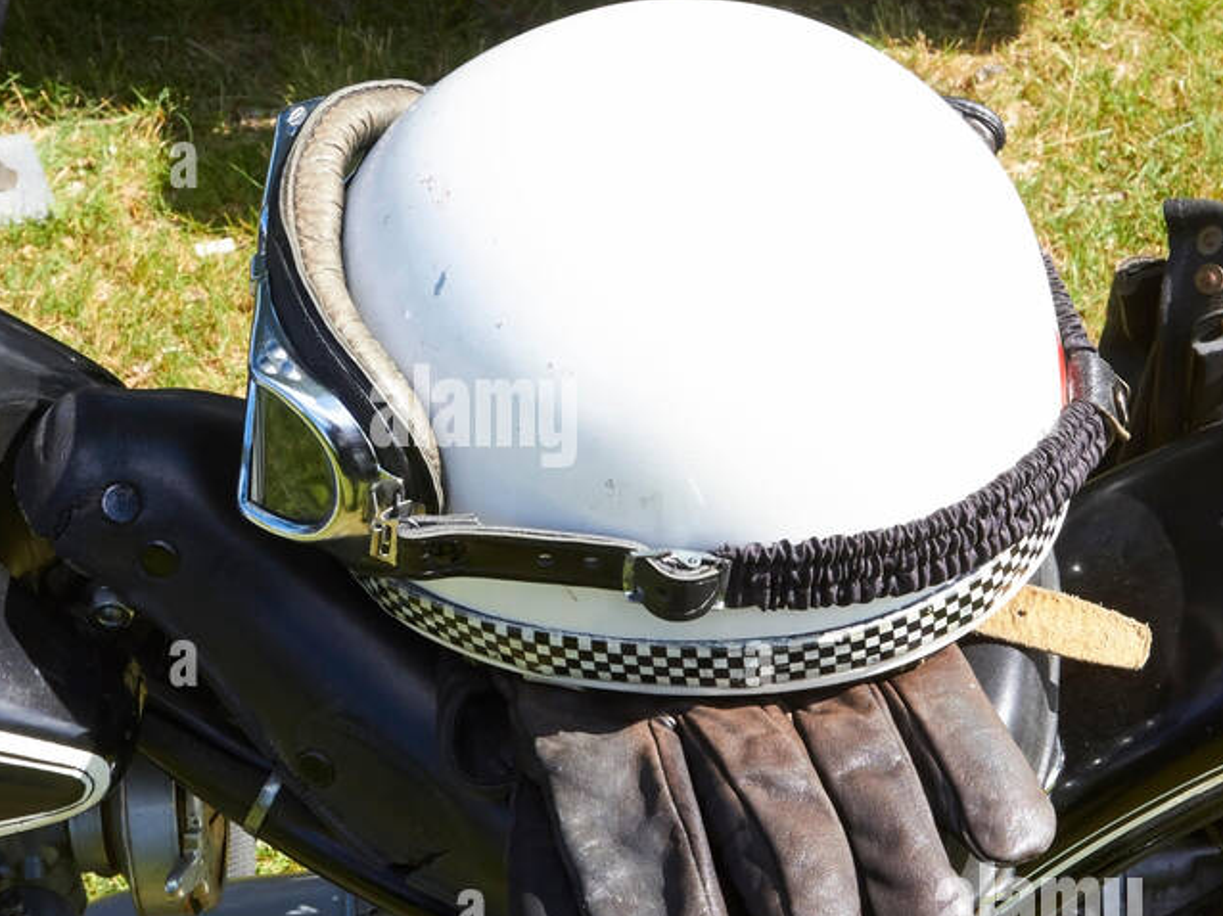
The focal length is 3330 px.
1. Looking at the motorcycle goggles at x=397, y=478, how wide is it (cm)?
18.8 cm
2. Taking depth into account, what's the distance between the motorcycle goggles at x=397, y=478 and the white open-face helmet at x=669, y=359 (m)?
0.098 m
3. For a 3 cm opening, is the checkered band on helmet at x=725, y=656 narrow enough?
Yes
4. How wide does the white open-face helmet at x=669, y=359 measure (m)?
0.225 m
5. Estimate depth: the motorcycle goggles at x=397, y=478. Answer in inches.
42.8 in
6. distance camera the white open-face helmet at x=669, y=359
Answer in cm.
106.4 cm
